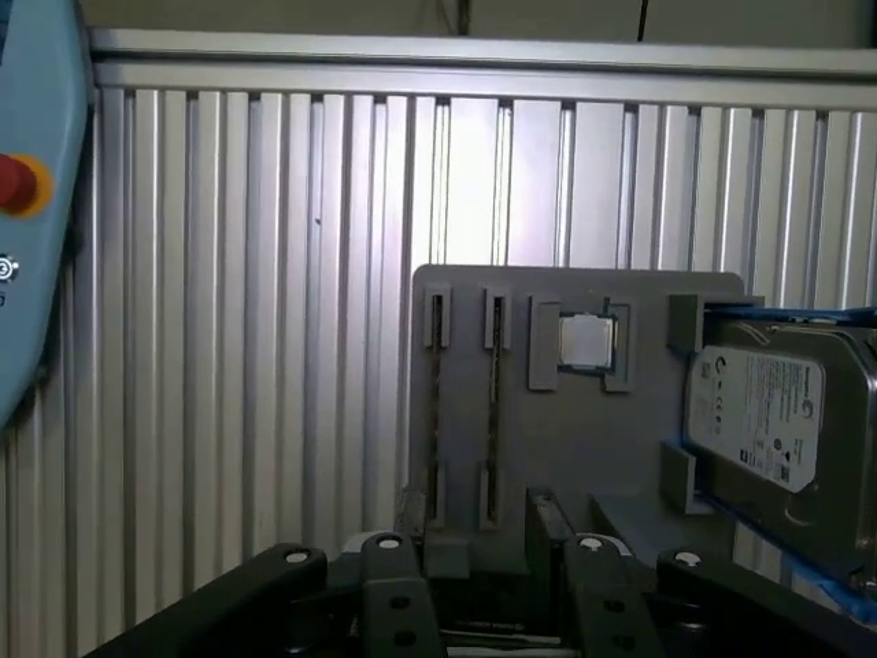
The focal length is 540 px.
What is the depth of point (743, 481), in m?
0.268
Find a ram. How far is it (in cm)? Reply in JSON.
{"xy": [435, 405], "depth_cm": 33.6}
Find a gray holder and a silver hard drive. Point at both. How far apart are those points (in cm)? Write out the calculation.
Gray holder: pixel (547, 451), depth ≈ 33.9 cm
Silver hard drive: pixel (769, 413), depth ≈ 24.8 cm
Difference across the image ≈ 9.3 cm
Depth difference = 33.9 - 24.8 = 9.1 cm
Total distance = √(difference across the image² + depth difference²) = √(9.3² + 9.1²) = 13.0 cm
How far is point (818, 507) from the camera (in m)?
0.217
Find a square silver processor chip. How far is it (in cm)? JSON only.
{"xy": [587, 343], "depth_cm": 32.7}
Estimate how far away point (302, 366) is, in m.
0.346
